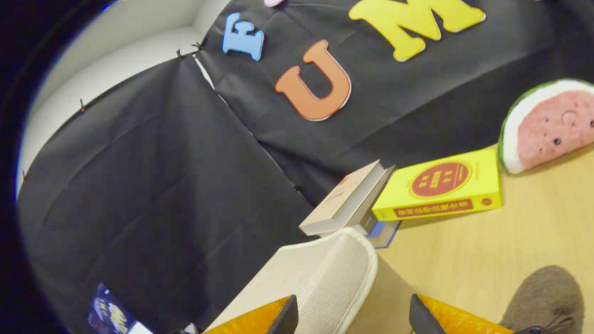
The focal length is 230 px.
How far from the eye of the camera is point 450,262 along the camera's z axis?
0.246 meters

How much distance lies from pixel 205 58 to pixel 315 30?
89.4cm

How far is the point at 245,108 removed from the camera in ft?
3.923

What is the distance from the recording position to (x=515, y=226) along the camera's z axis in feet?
0.671

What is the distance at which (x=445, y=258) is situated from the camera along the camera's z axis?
26.3 centimetres

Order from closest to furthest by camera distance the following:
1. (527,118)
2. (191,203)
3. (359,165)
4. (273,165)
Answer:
(527,118) → (359,165) → (191,203) → (273,165)

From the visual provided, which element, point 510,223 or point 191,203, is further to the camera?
point 191,203

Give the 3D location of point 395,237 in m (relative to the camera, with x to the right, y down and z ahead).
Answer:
(0.196, 0.163, 0.414)

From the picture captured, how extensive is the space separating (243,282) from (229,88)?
116.1 centimetres

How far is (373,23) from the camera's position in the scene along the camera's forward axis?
1.995 feet

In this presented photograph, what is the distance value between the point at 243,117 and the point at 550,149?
50.70 inches

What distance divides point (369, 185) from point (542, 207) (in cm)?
42.3

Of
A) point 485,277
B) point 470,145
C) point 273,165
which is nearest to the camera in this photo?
point 485,277

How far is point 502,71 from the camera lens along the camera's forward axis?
0.413 meters

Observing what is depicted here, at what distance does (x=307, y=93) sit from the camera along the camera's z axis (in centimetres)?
93.1

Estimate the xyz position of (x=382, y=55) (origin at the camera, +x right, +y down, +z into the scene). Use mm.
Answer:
(251, -446, 656)

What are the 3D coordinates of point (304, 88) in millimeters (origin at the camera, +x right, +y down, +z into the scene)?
(13, -380, 931)

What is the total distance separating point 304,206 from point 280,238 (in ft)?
0.744

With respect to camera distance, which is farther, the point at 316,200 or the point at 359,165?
the point at 316,200

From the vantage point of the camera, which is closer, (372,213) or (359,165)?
(372,213)

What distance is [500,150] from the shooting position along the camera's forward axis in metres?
0.321

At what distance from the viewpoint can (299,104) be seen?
0.981 metres

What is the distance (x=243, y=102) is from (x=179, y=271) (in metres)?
1.012
